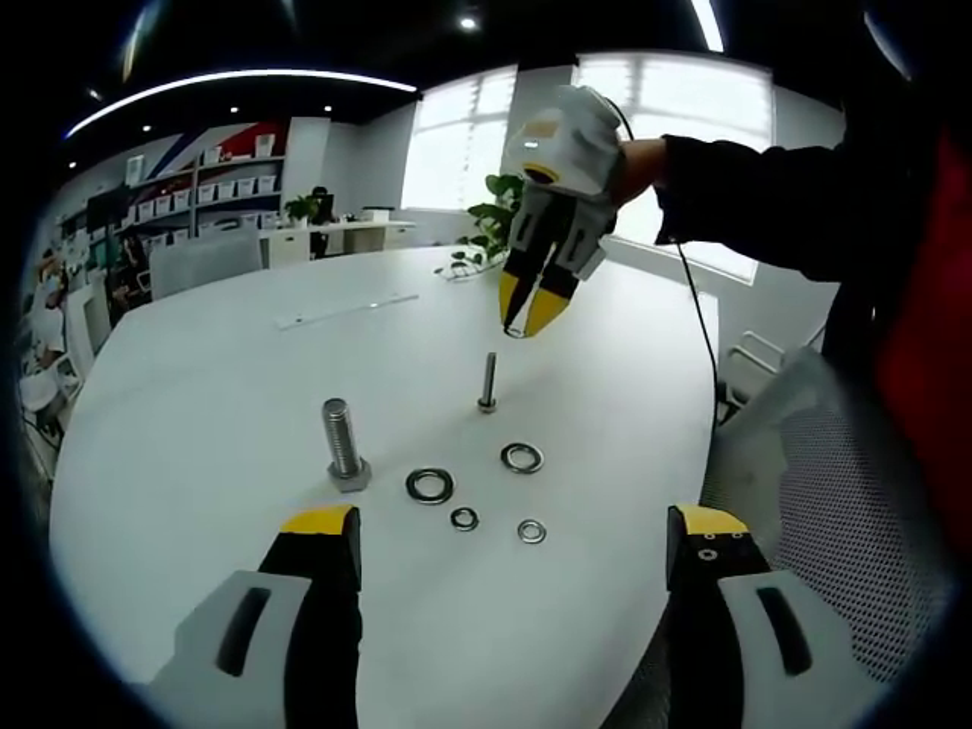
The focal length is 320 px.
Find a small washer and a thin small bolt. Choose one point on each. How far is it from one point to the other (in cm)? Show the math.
Small washer: pixel (511, 448), depth ≈ 27.5 cm
Thin small bolt: pixel (488, 403), depth ≈ 31.5 cm
Offset in the image plane ≈ 4.2 cm
Depth offset = 31.5 - 27.5 = 4.0 cm
Distance = √(offset in the image plane² + depth offset²) = √(4.2² + 4.0²) = 5.8 cm
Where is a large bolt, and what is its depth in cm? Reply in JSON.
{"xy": [350, 470], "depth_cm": 20.3}
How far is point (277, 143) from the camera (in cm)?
325.4
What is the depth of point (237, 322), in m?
0.440
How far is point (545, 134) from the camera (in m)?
0.167
